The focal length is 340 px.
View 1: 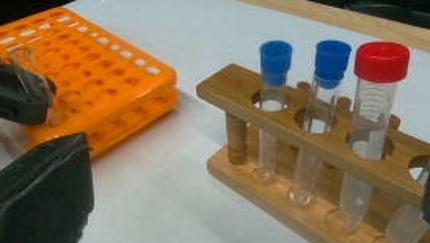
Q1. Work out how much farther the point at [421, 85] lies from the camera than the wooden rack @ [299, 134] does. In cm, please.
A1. about 15.7 centimetres

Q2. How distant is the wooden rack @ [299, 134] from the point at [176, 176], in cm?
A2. about 12.9 centimetres

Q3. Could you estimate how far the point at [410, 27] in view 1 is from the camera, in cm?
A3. about 46.3 centimetres

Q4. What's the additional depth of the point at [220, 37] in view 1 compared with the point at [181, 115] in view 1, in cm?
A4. about 11.5 centimetres

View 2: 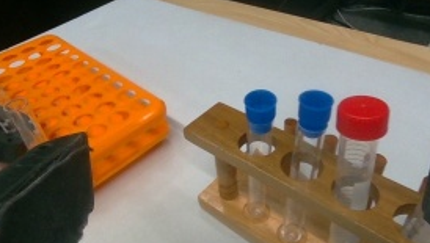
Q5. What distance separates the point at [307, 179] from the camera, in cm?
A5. about 17.5 centimetres

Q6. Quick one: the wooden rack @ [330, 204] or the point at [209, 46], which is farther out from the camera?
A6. the point at [209, 46]

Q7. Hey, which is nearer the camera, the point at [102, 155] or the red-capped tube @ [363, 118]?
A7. the red-capped tube @ [363, 118]

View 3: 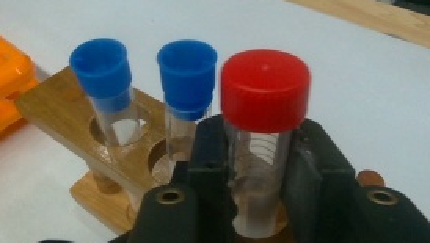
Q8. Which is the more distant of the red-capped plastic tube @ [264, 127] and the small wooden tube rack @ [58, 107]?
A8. the small wooden tube rack

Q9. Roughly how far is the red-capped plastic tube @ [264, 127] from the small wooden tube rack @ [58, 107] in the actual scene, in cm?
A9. about 10.2 centimetres

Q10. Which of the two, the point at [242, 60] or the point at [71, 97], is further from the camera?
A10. the point at [71, 97]

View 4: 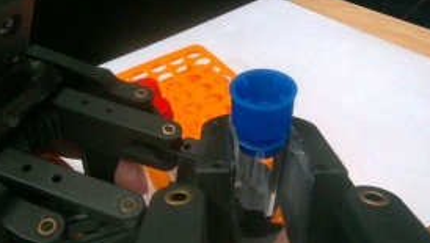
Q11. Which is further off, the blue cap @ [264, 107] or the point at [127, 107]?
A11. the point at [127, 107]

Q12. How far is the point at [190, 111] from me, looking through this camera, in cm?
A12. about 31.9 centimetres

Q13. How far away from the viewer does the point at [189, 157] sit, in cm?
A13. about 12.7 centimetres

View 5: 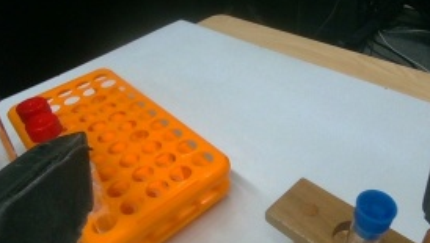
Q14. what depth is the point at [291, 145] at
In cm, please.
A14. about 35.2 centimetres

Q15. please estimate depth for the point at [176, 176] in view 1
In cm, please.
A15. about 27.3 centimetres

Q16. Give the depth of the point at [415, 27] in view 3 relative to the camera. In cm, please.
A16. about 35.9 centimetres

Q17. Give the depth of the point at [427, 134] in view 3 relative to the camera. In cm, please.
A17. about 23.4 centimetres

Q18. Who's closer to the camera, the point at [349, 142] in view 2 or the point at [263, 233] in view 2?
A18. the point at [349, 142] in view 2

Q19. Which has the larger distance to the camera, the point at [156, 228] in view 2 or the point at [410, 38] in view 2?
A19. the point at [410, 38] in view 2

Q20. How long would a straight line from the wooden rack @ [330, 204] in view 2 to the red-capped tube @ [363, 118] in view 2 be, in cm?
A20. about 5.0 centimetres

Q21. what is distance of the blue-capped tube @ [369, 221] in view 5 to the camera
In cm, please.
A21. about 13.9 centimetres

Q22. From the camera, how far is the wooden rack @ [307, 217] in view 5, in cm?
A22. about 18.3 centimetres

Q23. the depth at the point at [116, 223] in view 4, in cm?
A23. about 10.1 centimetres

